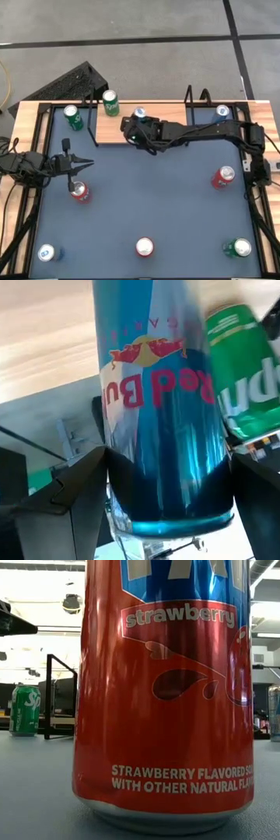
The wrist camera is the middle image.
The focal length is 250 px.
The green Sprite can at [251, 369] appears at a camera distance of 21 centimetres.
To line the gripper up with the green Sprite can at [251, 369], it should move 7 centimetres right and 2 centimetres up.
